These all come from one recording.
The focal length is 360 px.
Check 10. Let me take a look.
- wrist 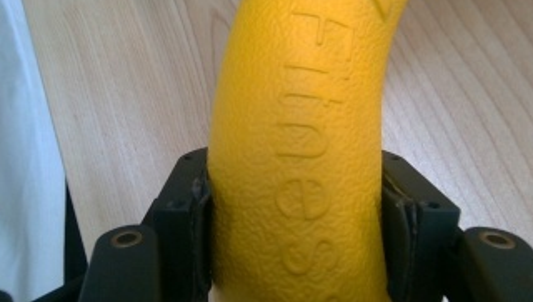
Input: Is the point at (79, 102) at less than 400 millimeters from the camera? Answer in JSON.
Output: {"value": true}
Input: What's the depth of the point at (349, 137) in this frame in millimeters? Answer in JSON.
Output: {"value_mm": 76}
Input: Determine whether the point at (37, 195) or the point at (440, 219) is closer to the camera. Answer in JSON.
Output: {"value": "point at (440, 219)"}
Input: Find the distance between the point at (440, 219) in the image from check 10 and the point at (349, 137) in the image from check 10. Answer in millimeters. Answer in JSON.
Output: {"value_mm": 24}
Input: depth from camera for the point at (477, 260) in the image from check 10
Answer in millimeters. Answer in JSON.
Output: {"value_mm": 63}
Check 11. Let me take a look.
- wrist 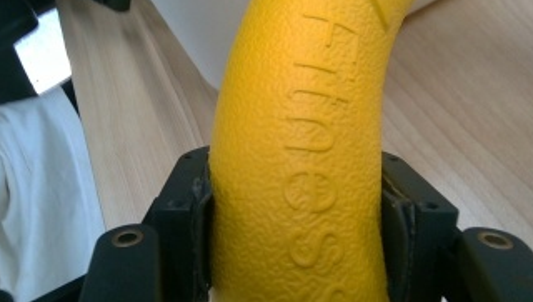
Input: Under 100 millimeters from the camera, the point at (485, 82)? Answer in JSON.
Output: {"value": false}
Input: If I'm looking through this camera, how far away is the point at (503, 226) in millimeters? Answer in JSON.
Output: {"value_mm": 187}
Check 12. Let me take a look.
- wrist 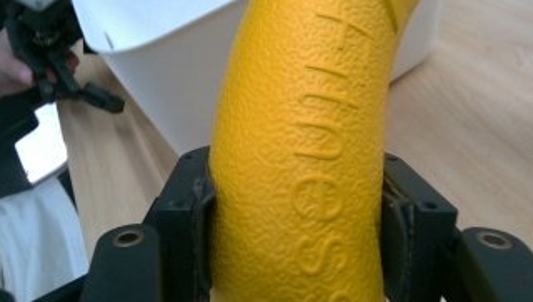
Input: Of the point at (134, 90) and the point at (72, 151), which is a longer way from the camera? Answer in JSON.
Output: {"value": "point at (72, 151)"}
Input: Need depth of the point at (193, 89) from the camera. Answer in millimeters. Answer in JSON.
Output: {"value_mm": 219}
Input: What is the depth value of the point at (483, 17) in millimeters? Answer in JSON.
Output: {"value_mm": 341}
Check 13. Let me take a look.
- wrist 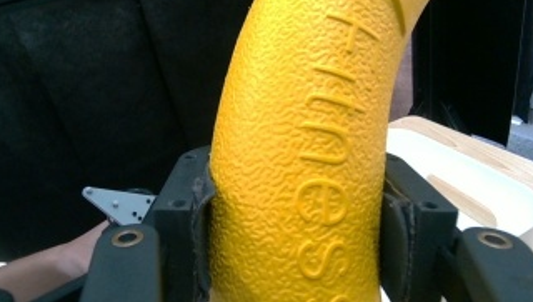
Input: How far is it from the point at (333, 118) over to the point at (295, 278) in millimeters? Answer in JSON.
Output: {"value_mm": 33}
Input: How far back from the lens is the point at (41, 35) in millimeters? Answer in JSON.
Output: {"value_mm": 1059}
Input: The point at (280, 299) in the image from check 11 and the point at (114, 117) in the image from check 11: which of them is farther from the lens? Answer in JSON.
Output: {"value": "point at (114, 117) in the image from check 11"}
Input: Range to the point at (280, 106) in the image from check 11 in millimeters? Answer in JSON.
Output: {"value_mm": 75}
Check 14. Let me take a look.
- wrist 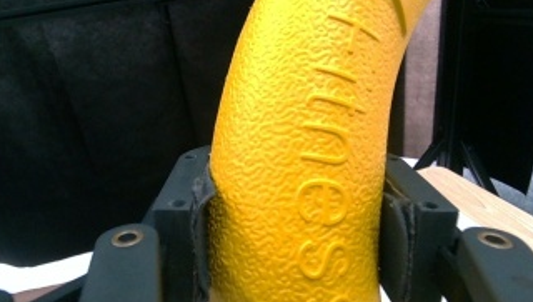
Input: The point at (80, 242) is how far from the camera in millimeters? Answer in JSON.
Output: {"value_mm": 1347}
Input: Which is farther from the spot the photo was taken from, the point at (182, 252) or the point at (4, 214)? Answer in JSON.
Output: {"value": "point at (4, 214)"}
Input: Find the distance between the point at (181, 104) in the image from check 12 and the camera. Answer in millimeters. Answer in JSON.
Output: {"value_mm": 224}
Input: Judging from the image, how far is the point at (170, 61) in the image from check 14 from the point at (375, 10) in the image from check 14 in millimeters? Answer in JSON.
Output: {"value_mm": 1201}
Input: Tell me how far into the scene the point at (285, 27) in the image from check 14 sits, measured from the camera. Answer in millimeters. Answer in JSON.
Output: {"value_mm": 76}
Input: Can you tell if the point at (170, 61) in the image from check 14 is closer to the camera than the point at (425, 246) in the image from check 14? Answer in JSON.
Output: {"value": false}
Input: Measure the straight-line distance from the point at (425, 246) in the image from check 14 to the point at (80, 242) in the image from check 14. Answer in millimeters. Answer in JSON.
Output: {"value_mm": 1507}
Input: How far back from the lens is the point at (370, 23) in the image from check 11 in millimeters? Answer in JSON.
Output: {"value_mm": 79}
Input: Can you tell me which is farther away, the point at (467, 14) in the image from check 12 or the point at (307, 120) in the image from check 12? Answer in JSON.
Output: {"value": "point at (467, 14) in the image from check 12"}
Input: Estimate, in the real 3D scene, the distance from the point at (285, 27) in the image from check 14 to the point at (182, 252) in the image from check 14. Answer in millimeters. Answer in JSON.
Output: {"value_mm": 51}
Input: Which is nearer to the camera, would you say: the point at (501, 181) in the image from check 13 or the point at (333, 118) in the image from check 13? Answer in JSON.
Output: {"value": "point at (333, 118) in the image from check 13"}
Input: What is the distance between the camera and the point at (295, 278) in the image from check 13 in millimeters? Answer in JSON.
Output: {"value_mm": 73}
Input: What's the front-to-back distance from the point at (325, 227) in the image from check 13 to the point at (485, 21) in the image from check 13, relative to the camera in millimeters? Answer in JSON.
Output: {"value_mm": 1218}
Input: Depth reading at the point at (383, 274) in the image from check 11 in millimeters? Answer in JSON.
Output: {"value_mm": 80}
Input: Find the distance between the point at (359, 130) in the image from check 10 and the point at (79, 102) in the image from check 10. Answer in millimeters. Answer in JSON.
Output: {"value_mm": 161}
